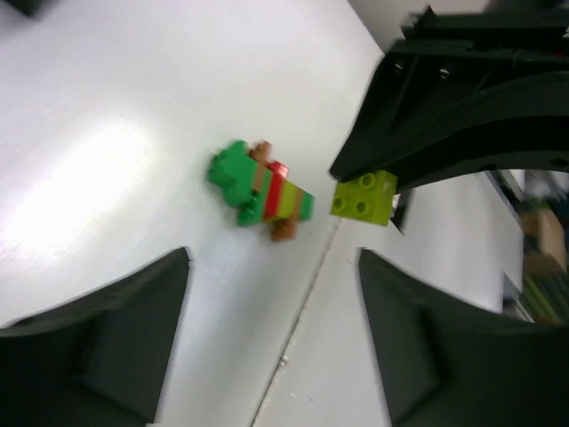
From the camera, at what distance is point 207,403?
1.034 ft

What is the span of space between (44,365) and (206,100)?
1.210 ft

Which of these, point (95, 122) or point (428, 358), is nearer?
point (428, 358)

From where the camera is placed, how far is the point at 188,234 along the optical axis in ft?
1.12

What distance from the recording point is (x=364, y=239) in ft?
1.69

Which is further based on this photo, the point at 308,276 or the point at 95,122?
the point at 308,276

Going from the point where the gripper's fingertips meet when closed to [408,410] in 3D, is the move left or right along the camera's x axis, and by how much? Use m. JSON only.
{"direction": "right", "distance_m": 0.038}

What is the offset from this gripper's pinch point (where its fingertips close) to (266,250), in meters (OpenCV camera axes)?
(-0.018, 0.023, 0.249)

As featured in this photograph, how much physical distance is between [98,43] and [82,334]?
1.131 feet

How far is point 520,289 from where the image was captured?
878 millimetres

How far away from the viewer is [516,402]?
5.3 centimetres

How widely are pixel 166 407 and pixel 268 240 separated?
0.625 ft

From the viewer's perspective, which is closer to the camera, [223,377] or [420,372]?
[420,372]

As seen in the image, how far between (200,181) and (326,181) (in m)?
0.20

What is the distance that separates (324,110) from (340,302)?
28.2 centimetres

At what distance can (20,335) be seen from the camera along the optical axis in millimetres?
58

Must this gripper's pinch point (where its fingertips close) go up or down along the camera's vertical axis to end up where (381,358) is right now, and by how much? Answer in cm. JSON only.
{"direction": "down", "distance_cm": 2.9}

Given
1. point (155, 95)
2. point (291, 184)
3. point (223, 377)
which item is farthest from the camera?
point (291, 184)

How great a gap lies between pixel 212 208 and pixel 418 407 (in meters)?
0.31

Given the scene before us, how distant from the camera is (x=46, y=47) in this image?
0.974 feet

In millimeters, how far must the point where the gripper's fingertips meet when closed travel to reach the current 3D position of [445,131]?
107

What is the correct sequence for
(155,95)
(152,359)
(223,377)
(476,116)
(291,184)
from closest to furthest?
(152,359), (476,116), (223,377), (155,95), (291,184)

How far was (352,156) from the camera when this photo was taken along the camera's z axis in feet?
0.67

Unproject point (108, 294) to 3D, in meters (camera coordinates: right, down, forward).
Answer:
(-0.049, 0.022, 0.094)

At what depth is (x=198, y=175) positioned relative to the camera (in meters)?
0.36

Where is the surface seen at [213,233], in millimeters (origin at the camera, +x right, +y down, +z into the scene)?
(-77, 20, 360)

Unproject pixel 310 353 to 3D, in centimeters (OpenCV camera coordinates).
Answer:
(2.6, 16.1, 40.0)
